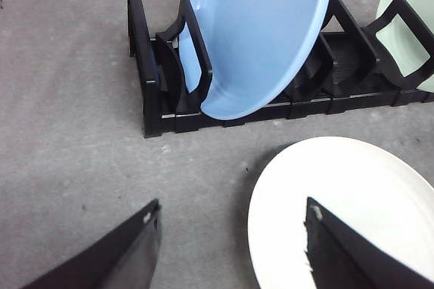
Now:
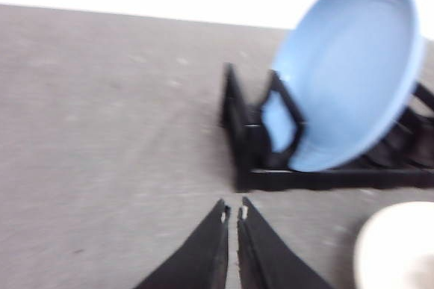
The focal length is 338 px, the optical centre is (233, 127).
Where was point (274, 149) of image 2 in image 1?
[185, 90]
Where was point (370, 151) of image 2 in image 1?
hidden
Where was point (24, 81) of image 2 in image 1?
out of view
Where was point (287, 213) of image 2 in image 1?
[196, 156]
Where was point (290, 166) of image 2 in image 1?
[200, 109]
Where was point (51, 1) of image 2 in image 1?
out of view
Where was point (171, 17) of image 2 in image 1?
out of view
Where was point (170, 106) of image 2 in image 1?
[71, 31]
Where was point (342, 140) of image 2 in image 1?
[249, 84]
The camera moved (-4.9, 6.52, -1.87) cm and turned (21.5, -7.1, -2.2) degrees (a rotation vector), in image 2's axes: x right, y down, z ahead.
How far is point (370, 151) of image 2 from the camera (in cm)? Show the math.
Same point in image 1: hidden, so can't triangulate
Estimated depth ~ 37.6 cm
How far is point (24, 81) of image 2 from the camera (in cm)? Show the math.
Same point in image 1: out of view, so can't triangulate
Estimated depth ~ 43.1 cm
